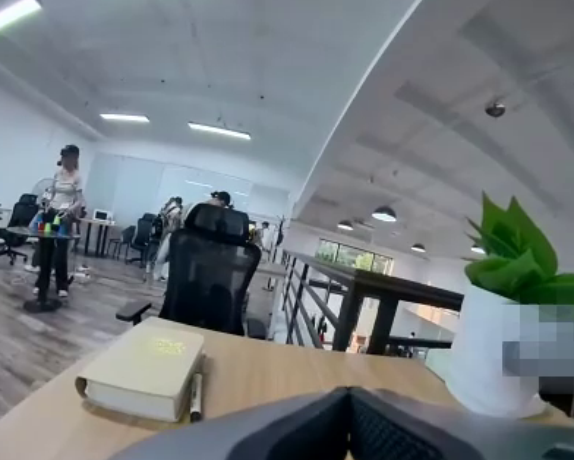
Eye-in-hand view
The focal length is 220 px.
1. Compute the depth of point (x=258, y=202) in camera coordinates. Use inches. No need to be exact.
209 in.
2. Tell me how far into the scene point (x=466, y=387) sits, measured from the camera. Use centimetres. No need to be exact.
10 cm.
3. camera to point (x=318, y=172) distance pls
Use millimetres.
3082 mm.
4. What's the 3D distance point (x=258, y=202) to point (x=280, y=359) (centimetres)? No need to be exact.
497 cm.
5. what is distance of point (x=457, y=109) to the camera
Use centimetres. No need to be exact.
257 cm.
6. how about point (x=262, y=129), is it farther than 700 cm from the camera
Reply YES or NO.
NO.
